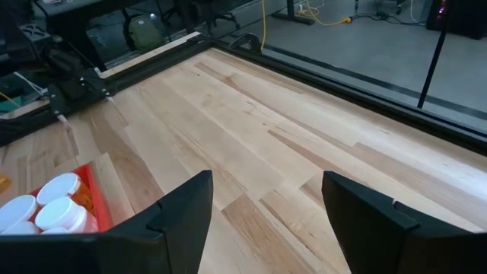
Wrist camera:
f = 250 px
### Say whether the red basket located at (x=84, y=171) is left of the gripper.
yes

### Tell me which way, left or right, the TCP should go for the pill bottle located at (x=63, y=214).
Pretty sure it's left.

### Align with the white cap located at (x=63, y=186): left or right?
That's left.

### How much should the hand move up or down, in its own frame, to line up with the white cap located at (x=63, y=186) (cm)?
The TCP, moving up or down in the tool frame to center on the white cap located at (x=63, y=186), needs to go 10 cm down.

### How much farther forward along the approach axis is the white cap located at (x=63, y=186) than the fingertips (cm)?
Roughly 15 cm ahead of the tips.

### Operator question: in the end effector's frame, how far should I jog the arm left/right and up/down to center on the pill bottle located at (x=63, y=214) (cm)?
Move the gripper 20 cm left and 11 cm down.

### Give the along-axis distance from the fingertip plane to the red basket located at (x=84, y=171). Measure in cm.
I'd say 19 cm.

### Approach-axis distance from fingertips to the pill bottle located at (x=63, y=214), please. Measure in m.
About 0.11 m along the axis.

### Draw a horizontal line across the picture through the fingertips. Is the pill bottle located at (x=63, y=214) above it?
No.

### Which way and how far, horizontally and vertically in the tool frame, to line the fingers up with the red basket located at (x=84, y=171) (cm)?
The alignment correction needed for the red basket located at (x=84, y=171) in gripper coordinates is 23 cm left and 10 cm down.

